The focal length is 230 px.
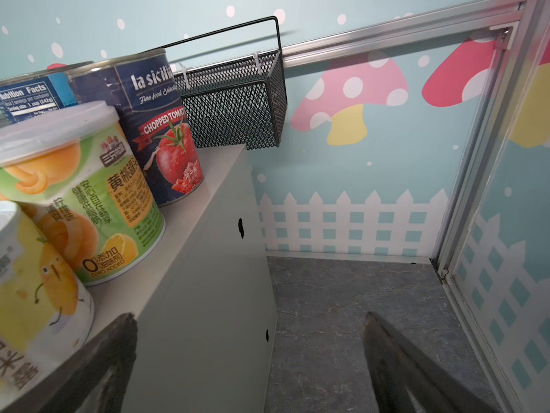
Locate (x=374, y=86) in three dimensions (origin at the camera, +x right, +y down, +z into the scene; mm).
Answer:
(167, -193, 411)

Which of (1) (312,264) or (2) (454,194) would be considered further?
(1) (312,264)

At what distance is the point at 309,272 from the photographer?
0.56 meters

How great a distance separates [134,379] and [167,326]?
2.9 centimetres

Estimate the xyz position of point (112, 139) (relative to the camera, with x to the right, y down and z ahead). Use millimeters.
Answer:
(-93, -36, 121)

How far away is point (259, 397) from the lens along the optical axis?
341 millimetres

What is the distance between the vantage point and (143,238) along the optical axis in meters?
0.14

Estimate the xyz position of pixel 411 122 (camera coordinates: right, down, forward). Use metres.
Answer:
(0.238, -0.140, 0.435)

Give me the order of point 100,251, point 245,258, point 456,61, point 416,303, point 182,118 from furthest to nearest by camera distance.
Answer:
point 416,303 → point 456,61 → point 245,258 → point 182,118 → point 100,251

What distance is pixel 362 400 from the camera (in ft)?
1.23

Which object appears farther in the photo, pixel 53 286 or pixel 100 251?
pixel 100 251

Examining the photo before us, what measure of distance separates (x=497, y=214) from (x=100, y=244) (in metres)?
0.55

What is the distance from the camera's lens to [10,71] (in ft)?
1.57

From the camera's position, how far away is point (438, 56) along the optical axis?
379 mm

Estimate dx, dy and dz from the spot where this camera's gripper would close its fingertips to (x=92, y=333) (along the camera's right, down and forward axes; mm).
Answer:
(-81, 14, 14)

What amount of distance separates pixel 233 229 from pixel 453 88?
0.41 m

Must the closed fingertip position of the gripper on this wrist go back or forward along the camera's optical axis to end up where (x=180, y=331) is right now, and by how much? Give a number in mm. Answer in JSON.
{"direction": "forward", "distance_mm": 55}

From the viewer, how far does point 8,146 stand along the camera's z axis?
0.09 meters

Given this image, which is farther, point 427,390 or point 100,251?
point 100,251

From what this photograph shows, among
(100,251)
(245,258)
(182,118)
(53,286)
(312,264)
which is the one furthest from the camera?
(312,264)

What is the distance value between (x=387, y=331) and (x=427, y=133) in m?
0.45

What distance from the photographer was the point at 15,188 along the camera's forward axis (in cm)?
9.3

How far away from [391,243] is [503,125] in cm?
28.9

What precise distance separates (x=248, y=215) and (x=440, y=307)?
1.377ft

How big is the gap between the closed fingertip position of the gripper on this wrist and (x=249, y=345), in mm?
234

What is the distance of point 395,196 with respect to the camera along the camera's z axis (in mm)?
517

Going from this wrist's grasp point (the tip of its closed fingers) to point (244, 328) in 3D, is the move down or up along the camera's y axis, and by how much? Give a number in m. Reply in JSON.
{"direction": "down", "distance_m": 0.089}
